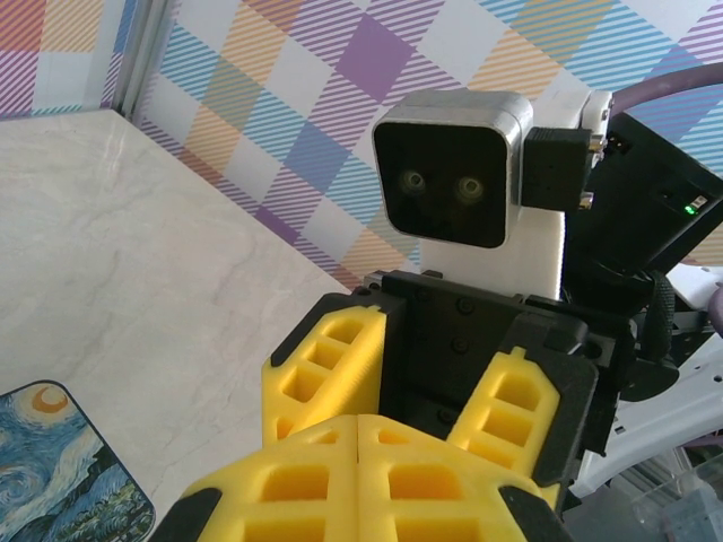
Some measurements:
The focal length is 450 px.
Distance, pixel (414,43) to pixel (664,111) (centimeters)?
34.2 centimeters
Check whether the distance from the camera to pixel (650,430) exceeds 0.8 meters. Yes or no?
no
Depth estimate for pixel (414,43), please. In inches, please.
24.3 inches
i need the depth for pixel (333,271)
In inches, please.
31.6 inches
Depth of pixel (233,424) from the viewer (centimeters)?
44.2 centimeters
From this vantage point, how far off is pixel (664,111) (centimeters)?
56.9 centimeters
